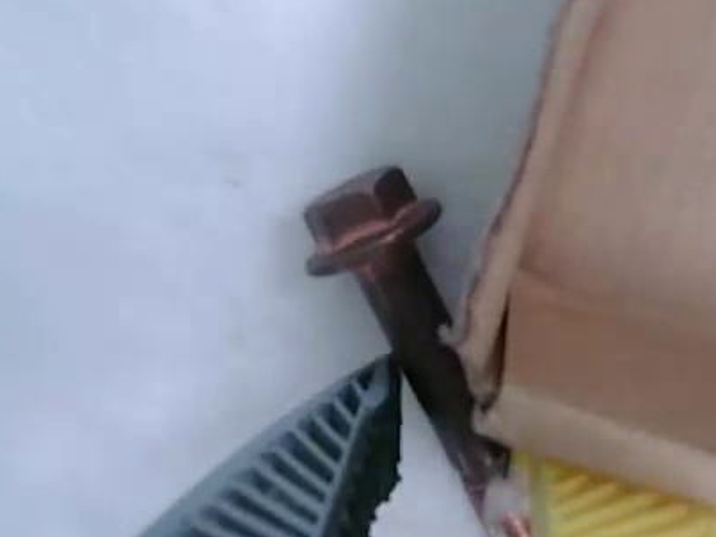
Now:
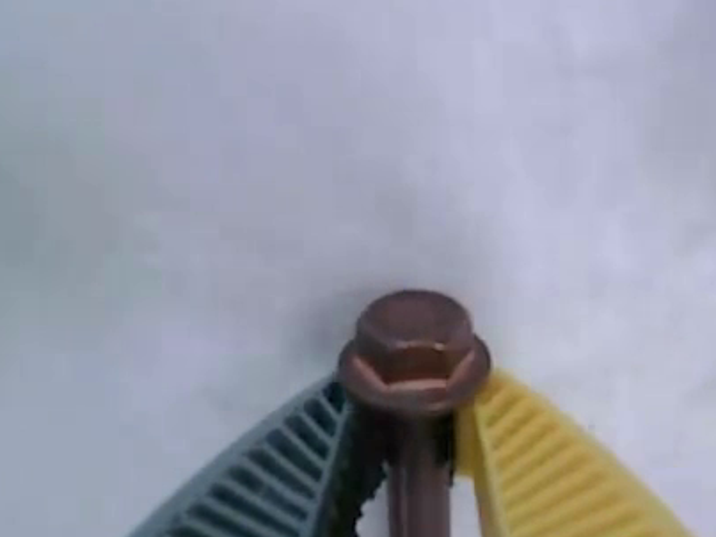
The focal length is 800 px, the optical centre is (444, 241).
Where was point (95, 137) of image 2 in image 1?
out of view
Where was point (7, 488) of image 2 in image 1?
out of view
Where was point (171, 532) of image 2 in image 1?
on the gripper
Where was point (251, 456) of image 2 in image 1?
on the gripper
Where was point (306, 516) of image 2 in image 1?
on the gripper
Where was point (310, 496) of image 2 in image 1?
on the gripper
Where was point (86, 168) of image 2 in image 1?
out of view
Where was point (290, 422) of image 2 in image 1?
on the gripper
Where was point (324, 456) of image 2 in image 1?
on the gripper
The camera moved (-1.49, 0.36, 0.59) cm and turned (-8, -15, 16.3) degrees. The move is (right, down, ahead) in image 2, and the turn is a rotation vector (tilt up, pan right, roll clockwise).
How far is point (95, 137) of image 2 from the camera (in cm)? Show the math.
In image 1: out of view, so can't triangulate
Depth by eye ≈ 13.7 cm
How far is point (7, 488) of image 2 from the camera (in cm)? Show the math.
In image 1: out of view, so can't triangulate
Depth by eye ≈ 16.0 cm
